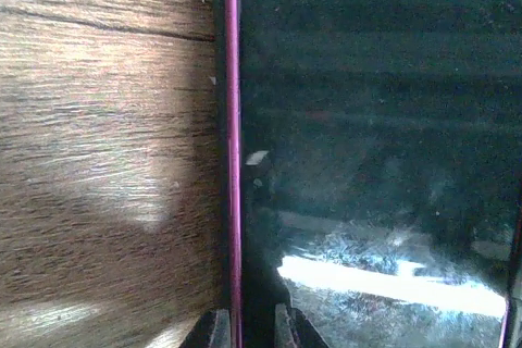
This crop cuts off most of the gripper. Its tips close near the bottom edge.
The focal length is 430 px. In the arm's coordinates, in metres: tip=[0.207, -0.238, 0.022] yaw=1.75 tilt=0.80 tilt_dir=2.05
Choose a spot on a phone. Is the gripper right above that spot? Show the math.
Phone: pixel (388, 45)
Going straight down, the gripper lands at: (231, 323)
Error right in the image ≈ 0.036 m
Error up in the image ≈ 0.064 m
Image right, in the arm's axes = (cos(yaw), sin(yaw)) = (cos(1.75), sin(1.75)) = (-0.178, 0.984)
Image up, in the arm's axes = (-sin(yaw), cos(yaw)) = (-0.984, -0.178)
Move = error right × image right + error up × image up = 0.036 × (-0.178, 0.984) + 0.064 × (-0.984, -0.178) = (-0.069, 0.024) m
Target = tip + move = (0.207, -0.238) + (-0.069, 0.024) = (0.138, -0.214) m
Distance to move = √((-0.069)² + 0.024²) = 0.073 m
Lined up (within 0.02 m)? 0.073 ≥ 0.02, so no
